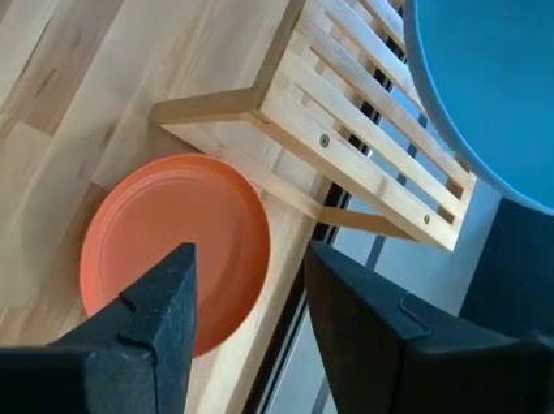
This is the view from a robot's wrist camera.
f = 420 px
Seen from the wrist camera, the terracotta red plate at (187, 201) is offset from the fingertips by 4.0 cm to the left.
Along the gripper's pointing direction, the terracotta red plate at (187, 201) lies ahead of the fingertips by 28.2 cm.
